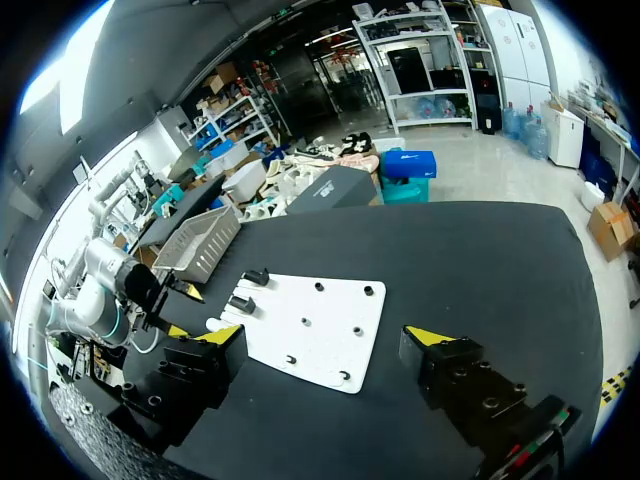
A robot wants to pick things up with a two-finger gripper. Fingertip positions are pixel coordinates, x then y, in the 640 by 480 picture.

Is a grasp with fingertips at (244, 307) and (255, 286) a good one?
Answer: No

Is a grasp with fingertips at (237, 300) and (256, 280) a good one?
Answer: No

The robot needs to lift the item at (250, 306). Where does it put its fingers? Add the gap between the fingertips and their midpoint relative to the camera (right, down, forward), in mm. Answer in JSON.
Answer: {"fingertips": [[238, 320], [252, 293]], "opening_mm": 58, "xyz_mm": [-144, 102, 356]}

